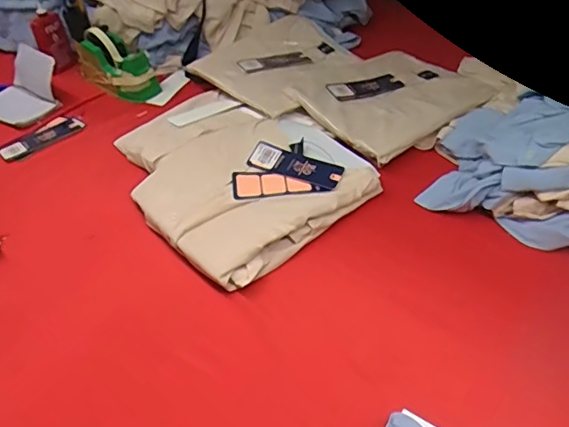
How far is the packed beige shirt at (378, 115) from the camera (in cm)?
79.5
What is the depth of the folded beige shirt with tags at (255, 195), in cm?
66.6
